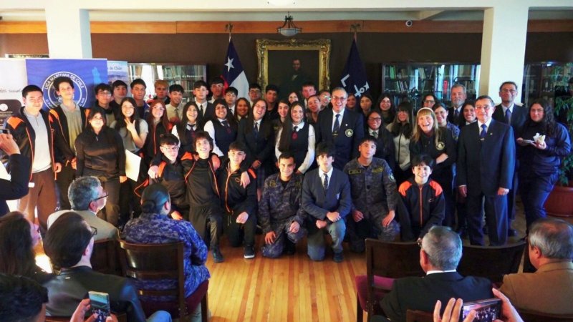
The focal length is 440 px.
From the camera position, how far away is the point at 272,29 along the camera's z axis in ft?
26.1

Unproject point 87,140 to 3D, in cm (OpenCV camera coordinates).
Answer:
(-188, -19, 411)

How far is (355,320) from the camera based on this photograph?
2.98 m

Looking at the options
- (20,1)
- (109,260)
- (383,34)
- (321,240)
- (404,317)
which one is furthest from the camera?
(383,34)

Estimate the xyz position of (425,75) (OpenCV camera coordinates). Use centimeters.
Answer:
(256, -157, 800)

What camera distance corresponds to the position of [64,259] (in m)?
1.68

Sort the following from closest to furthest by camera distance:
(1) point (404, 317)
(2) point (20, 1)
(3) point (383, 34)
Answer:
(1) point (404, 317) → (2) point (20, 1) → (3) point (383, 34)

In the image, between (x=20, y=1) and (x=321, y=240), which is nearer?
(x=321, y=240)

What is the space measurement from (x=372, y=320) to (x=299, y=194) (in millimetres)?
2188

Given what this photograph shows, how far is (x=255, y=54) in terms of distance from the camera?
8070 mm

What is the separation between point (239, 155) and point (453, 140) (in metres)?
2.09

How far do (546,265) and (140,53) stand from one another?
25.3 feet

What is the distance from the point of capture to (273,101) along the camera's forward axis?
553 cm

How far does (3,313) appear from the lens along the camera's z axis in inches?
38.9

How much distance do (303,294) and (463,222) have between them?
7.12 feet

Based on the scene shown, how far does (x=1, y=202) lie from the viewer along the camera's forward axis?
2.62 m

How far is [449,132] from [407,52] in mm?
4197

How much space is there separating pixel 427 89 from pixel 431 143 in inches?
162

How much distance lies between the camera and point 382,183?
4.17m

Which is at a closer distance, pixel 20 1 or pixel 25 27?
pixel 20 1

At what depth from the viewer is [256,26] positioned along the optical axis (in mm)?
7965

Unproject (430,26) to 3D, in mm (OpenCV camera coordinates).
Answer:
(2638, -2454, 7957)

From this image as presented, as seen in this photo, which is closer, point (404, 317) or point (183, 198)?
point (404, 317)
